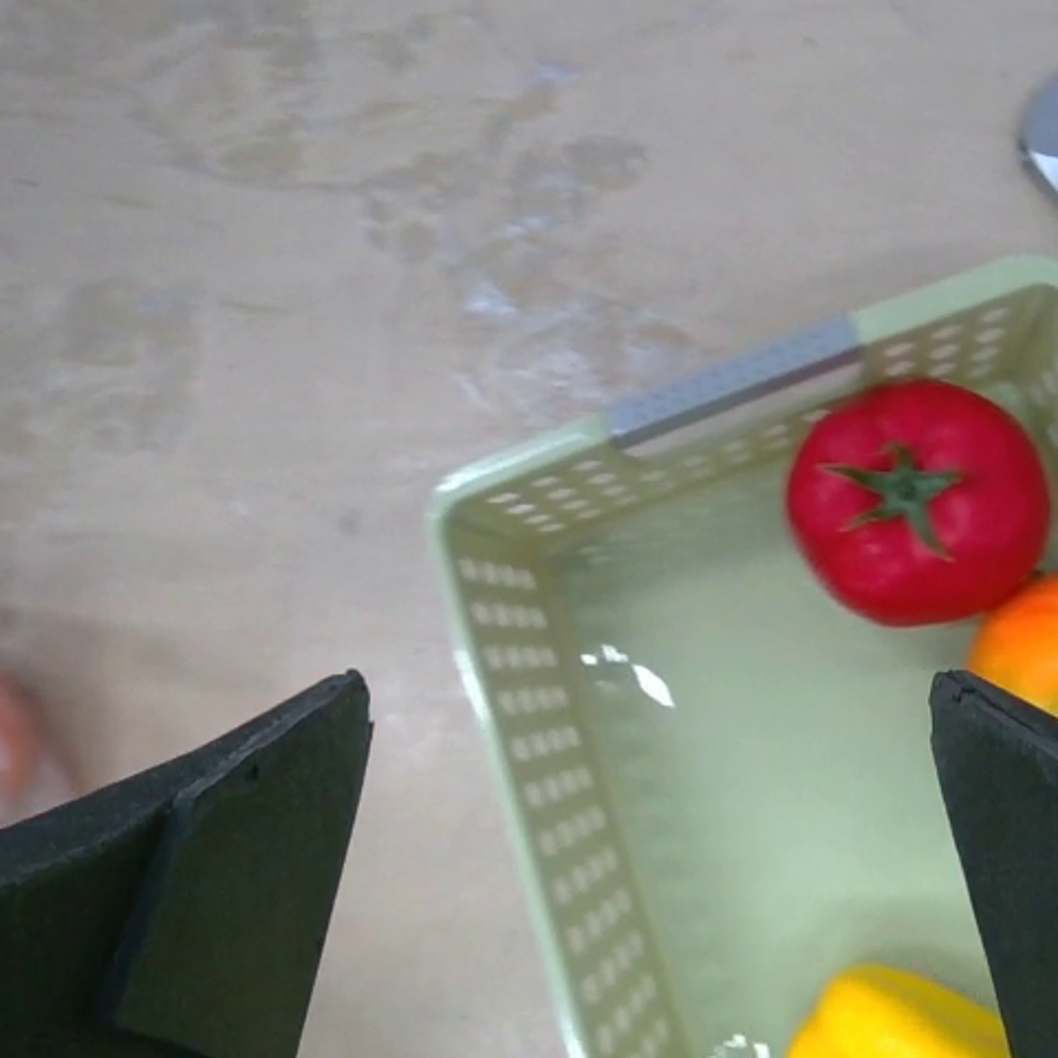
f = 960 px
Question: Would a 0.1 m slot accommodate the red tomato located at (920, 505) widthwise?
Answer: Yes

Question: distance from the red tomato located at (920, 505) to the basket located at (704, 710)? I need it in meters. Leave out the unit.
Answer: 0.119

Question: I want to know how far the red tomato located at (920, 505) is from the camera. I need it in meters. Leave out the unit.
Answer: 0.283

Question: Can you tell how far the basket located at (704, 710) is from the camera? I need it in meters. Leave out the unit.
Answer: 0.355

